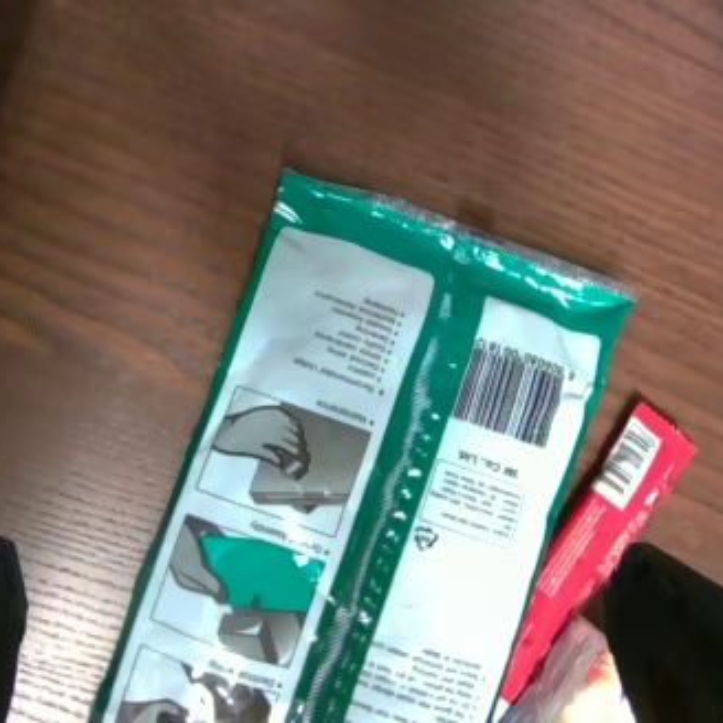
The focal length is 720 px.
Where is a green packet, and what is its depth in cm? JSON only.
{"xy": [333, 589], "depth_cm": 24.8}
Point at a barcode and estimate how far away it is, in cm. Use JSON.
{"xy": [510, 395], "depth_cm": 25.9}
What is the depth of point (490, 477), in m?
0.26
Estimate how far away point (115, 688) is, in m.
0.24
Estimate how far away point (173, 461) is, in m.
0.26
